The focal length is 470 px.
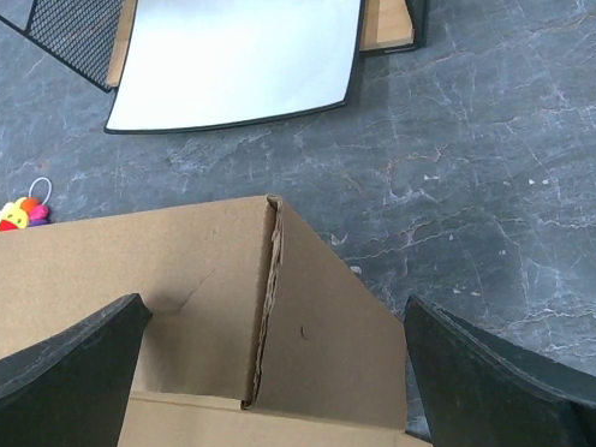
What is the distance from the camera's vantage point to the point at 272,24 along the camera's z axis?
0.352 m

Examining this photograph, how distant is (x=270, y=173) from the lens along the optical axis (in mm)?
357

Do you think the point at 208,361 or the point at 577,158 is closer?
the point at 208,361

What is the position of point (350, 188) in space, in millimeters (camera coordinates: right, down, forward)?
(36, -24, 327)

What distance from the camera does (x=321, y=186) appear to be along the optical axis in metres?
0.336

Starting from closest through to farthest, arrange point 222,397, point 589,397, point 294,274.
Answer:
point 589,397 < point 222,397 < point 294,274

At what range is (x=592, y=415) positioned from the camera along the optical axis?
0.062 meters

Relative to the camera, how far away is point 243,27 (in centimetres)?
36.4

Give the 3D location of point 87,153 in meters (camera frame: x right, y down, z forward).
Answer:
(-0.205, -0.068, 0.450)

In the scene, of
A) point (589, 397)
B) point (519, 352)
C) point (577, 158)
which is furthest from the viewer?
point (577, 158)

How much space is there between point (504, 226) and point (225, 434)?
0.745 ft

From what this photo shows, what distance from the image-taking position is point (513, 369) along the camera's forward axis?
0.087m

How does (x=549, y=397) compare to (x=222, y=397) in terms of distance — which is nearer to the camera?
(x=549, y=397)

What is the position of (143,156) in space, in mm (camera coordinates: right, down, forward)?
(-138, -59, 417)

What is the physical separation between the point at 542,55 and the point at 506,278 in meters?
0.140

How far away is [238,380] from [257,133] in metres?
0.269

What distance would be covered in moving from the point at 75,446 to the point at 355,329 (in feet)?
0.431

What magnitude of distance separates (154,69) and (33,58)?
23.8cm

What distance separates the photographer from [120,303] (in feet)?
0.438

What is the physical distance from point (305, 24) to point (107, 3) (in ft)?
0.811

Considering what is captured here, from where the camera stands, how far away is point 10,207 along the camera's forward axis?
1.490 feet

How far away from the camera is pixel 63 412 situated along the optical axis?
0.091m
